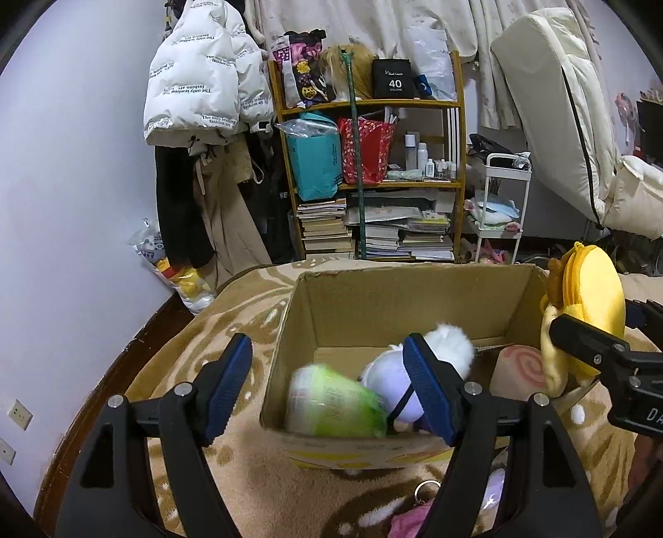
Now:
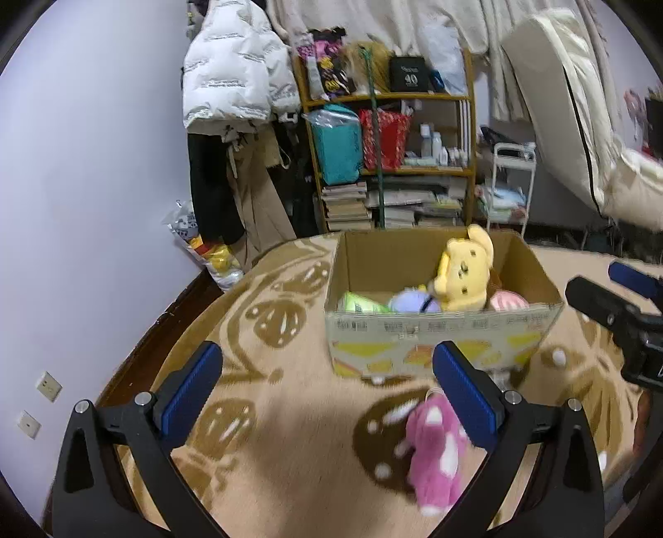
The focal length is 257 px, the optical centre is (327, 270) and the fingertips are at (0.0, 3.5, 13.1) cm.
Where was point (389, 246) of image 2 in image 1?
[364, 289]
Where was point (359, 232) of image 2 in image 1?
[326, 273]
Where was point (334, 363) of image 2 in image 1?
[291, 460]
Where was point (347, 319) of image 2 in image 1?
[296, 440]
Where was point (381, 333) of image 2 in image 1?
[350, 449]
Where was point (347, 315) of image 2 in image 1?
[295, 436]
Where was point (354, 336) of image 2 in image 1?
[311, 449]
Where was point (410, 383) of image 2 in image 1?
[395, 476]
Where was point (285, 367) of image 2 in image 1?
[235, 447]
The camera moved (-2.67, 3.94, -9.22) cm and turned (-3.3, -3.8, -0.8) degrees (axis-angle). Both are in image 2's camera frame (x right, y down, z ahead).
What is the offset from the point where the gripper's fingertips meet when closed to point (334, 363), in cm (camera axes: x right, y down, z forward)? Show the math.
Same point in image 1: (291, 460)
Lens distortion: too large to triangulate
Estimated depth ~ 25.9 cm
Right of the camera ~ 0.7 cm
Down from the camera ~ 9.9 cm
From the fingertips = (right, down, depth) - fingertips = (0.7, 9.9, 25.9) - (0.0, 3.5, 13.1) = (0.7, 6.4, 12.8) cm
Between the fingers? no
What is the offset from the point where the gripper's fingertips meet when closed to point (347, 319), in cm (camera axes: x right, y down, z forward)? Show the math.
Same point in image 1: (296, 440)
Lens distortion: too large to triangulate
Estimated depth ~ 21.0 cm
Right of the camera = (x - centre x) * depth / focal length = (347 - 327) * 21.0 / 257 = 1.6 cm
Down from the camera = (y - centre y) * depth / focal length = (319 - 270) * 21.0 / 257 = 4.0 cm
From the fingertips = (right, down, depth) - fingertips = (1.6, 4.0, 21.0) - (0.0, 3.5, 13.1) = (1.6, 0.5, 7.9) cm
Between the fingers? no
